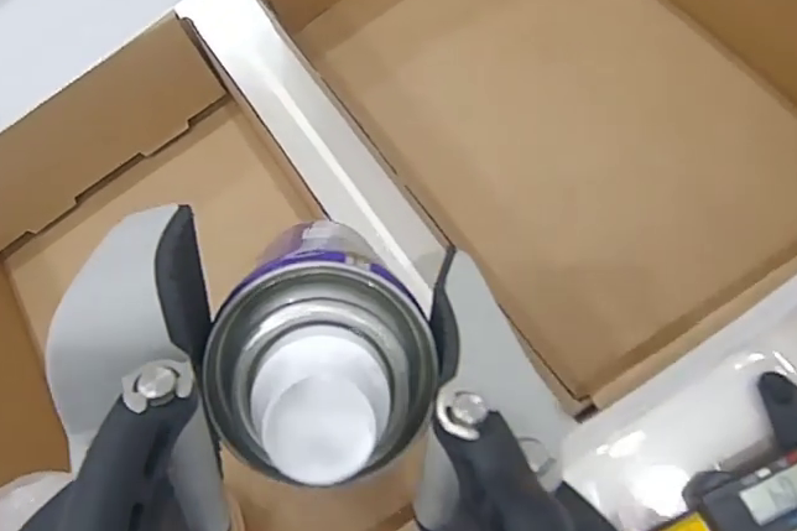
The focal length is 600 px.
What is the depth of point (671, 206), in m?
0.32
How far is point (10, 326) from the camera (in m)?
0.38
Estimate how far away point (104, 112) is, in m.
0.37
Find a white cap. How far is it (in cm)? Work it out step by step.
Location: (321, 388)
Opposite edges: (286, 475), (349, 333)
Apparent span = √((349 − 286)² + (475 − 333)²) = 155 px
Actual span ≈ 2.6 cm
Depth = focal length × actual span ÷ apparent span = 600 × 2.6 ÷ 155 = 10.1 cm
